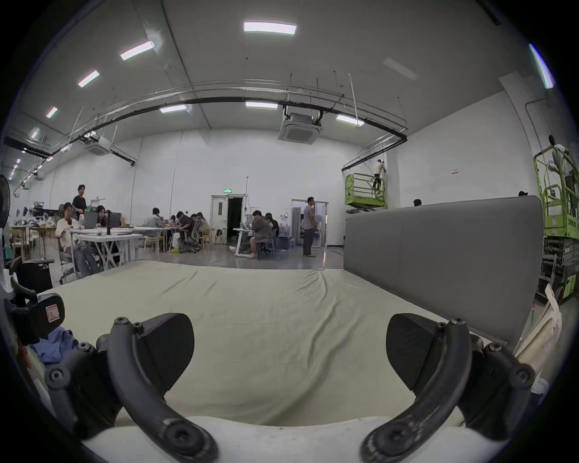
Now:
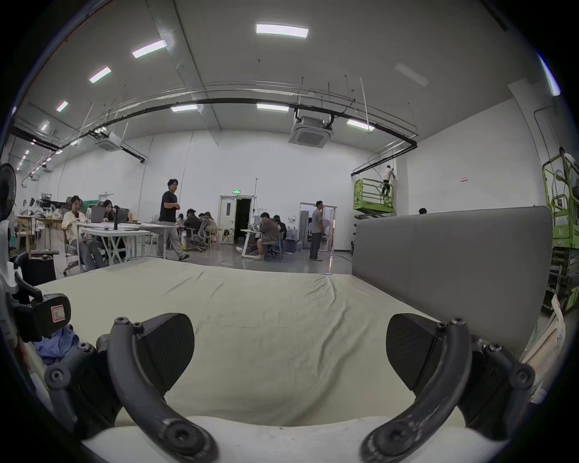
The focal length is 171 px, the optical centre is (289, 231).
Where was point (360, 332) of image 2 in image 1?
[350, 325]
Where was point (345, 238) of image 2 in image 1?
[337, 233]
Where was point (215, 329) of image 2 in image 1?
[208, 327]
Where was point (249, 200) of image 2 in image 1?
[240, 198]
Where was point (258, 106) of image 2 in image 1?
[247, 104]
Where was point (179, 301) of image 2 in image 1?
[172, 302]
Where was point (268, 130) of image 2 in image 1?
[257, 128]
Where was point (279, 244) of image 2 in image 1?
[271, 241]
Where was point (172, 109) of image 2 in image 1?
[161, 111]
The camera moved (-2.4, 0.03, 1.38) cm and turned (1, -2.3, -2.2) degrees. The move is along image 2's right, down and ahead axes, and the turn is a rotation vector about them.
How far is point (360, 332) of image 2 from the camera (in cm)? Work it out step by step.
Match in image 1: (350, 325)
Lens distortion: too large to triangulate
Depth by eye ≈ 55.0 cm
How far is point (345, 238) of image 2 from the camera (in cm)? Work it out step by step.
Match in image 1: (337, 233)
Lens distortion: small
Without the rotation = (337, 233) rotated by (-1, 2.3, 2.2) degrees = (344, 238)
Shift in x = 344 − 345 = -1 px, too small to triangulate
Depth by eye ≈ 774.9 cm
